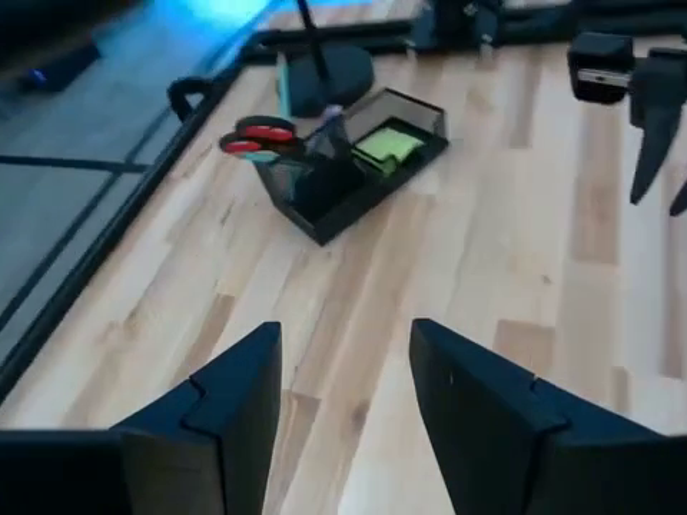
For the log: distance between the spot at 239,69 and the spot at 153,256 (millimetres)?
It comes to 424mm.
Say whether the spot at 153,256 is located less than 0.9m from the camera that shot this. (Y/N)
Y
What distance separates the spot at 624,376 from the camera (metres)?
The camera is 0.378m from the spot at 624,376.
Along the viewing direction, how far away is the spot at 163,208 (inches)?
It's 25.1in away.
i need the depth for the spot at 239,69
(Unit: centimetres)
It's about 82.8cm away.
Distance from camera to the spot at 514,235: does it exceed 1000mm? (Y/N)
N
